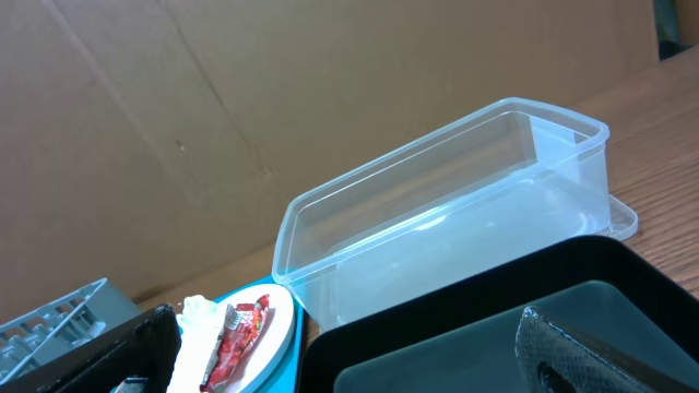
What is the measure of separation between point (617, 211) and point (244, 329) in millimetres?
410

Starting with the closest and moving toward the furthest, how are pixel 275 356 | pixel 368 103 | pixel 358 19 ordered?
1. pixel 275 356
2. pixel 358 19
3. pixel 368 103

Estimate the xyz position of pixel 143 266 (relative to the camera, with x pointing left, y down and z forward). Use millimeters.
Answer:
(392, 139, 681)

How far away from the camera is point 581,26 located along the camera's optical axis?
536mm

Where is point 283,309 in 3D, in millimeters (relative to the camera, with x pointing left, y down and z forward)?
(75, 137, 423)

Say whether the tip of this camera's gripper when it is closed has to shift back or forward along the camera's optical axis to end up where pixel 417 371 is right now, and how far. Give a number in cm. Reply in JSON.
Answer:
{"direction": "forward", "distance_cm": 19.5}

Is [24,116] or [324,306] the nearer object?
[324,306]

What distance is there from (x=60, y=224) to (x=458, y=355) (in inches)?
27.90

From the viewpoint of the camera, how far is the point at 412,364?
0.977 feet

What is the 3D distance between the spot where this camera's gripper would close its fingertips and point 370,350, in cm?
25.0

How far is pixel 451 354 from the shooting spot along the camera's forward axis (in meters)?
0.289

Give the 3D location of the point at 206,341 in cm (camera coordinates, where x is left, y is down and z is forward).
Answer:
(16.2, 17.0, 41.0)

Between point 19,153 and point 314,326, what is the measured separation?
1.904 feet

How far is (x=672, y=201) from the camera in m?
0.318

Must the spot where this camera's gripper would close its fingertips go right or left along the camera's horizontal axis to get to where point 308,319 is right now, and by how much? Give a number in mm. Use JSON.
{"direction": "left", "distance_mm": 44}

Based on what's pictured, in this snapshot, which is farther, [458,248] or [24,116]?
[24,116]

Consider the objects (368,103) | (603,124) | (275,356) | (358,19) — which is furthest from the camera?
(368,103)

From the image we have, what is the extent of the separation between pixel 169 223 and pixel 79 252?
193 millimetres

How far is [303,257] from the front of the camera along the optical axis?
1.323 feet

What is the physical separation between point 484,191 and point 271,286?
30.7cm

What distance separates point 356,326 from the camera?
314mm

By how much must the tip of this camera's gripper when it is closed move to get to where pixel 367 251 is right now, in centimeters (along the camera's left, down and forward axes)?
(-1.8, 1.4, 21.1)

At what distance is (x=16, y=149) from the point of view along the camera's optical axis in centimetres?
57.9

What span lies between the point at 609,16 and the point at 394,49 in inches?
12.97

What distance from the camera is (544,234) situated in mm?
304

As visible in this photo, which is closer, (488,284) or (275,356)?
(488,284)

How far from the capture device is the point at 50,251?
0.661m
